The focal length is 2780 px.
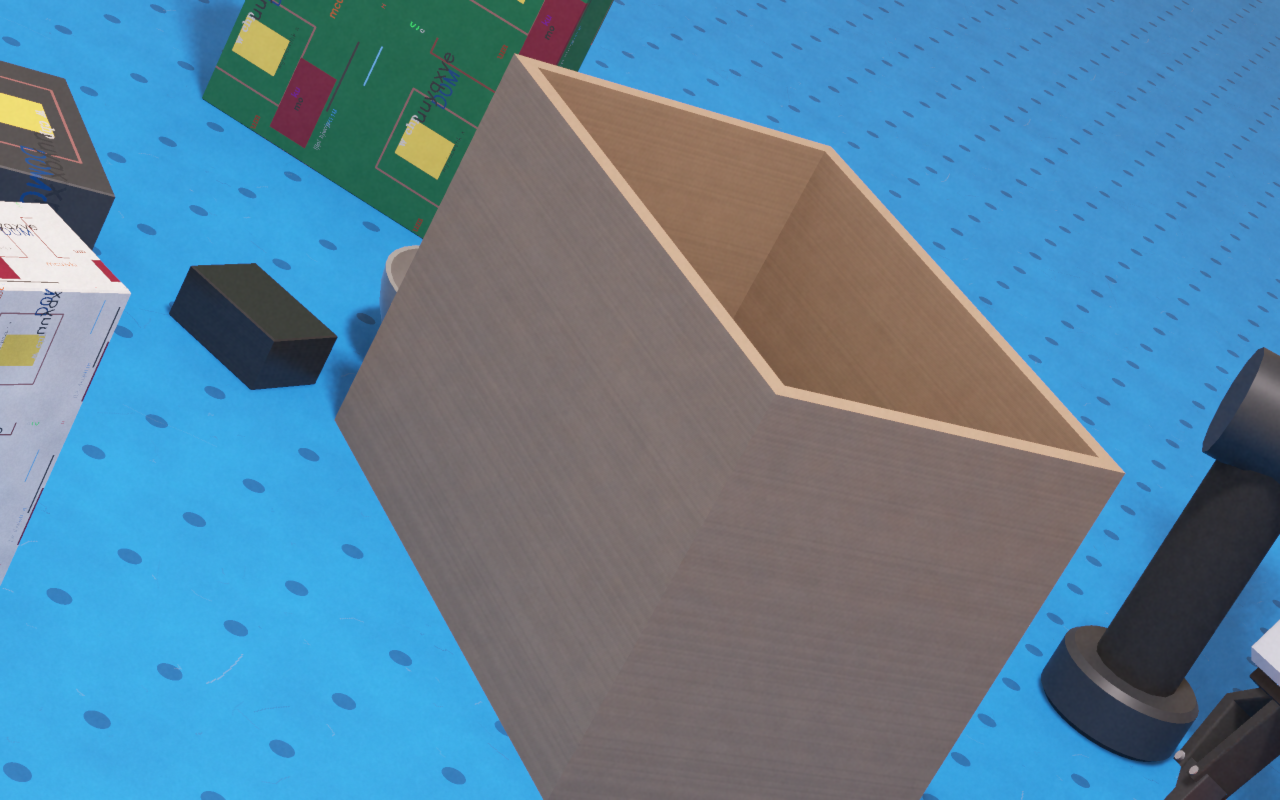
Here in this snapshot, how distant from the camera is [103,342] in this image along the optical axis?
1.079m

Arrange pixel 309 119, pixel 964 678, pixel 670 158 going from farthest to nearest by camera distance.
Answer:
1. pixel 309 119
2. pixel 670 158
3. pixel 964 678

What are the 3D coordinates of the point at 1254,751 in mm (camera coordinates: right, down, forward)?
(265, 151, 1199)

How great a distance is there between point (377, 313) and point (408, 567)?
0.887 ft

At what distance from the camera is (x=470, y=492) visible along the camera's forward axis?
1.315m

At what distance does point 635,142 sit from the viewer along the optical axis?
1.401 meters

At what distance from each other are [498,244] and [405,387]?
3.83 inches

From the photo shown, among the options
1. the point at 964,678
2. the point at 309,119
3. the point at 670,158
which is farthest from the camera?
the point at 309,119

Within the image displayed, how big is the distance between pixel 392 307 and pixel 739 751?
0.310m

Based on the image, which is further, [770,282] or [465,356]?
[770,282]

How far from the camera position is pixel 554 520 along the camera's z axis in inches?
49.26

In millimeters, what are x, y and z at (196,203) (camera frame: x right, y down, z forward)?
(-253, -112, 1589)

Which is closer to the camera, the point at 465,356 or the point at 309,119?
the point at 465,356

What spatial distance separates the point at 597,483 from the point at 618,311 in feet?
0.254

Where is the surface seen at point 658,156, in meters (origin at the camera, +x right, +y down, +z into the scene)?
(0.009, -0.124, 1.412)

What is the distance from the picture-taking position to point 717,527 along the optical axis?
3.815 ft

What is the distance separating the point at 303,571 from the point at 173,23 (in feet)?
2.081

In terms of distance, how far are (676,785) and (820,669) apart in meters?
0.083

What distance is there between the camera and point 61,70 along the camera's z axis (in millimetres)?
1663

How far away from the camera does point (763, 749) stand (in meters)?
1.254

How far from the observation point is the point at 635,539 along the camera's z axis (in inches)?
47.11

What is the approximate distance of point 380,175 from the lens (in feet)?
5.567
